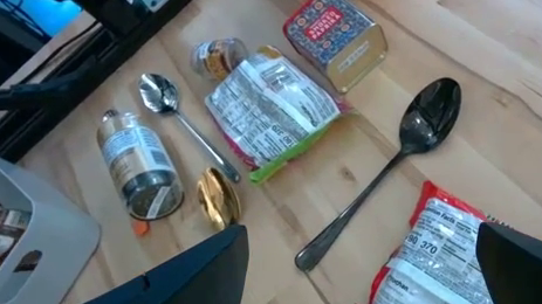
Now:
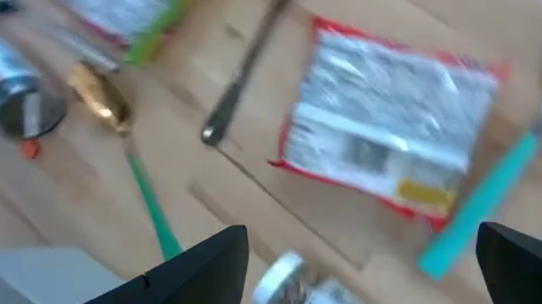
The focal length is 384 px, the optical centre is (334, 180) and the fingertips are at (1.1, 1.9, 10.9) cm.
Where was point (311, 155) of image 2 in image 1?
out of view
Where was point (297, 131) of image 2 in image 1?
[393, 286]
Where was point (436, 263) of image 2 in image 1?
out of view
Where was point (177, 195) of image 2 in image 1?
out of view
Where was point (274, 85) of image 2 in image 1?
[375, 232]
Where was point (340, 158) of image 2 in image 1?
out of view
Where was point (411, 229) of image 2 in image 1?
out of view
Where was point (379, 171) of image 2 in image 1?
out of view
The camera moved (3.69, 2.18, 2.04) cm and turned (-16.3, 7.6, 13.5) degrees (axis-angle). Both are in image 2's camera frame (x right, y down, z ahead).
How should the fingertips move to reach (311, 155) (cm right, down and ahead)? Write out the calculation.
Same point in image 1: out of view, so can't triangulate
Estimated depth ≈ 25.4 cm
Right of the camera = (x - centre x) × depth / focal length = (311 - 334) × 25.4 / 384 = -1.5 cm
Down from the camera = (y - centre y) × depth / focal length = (155 - 180) × 25.4 / 384 = -1.7 cm
From the fingertips = (right, down, depth) - fingertips = (-1.5, -1.7, 25.4) - (1.1, 1.9, 10.9) = (-2.6, -3.6, 14.5) cm
Between the fingers? no
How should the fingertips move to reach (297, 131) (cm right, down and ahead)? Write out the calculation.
Same point in image 1: (393, 286)
Lens distortion: small
With the camera's turn undone = (393, 286) rotated by (16.3, -7.6, -13.5) degrees = (350, 164)
Shift in x = 350 - 297 = 53 px
Pixels from centre = 350 - 334 = 16 px
Depth = (focal length × move right - pixels from centre × move ahead) / shift = (384 × 3.69 - 16 × 2.04) / 53 = (1416.96 - 32.64) / 53 = 1384.32 / 53 = 26.1 cm
Right of the camera = (x - centre x) × depth / focal length = (297 - 334) × 26.1 / 384 = -2.5 cm
Down from the camera = (y - centre y) × depth / focal length = (131 - 180) × 26.1 / 384 = -3.3 cm
From the fingertips = (right, down, depth) - fingertips = (-2.5, -3.3, 26.1) - (1.1, 1.9, 10.9) = (-3.6, -5.2, 15.2) cm
Between the fingers? no
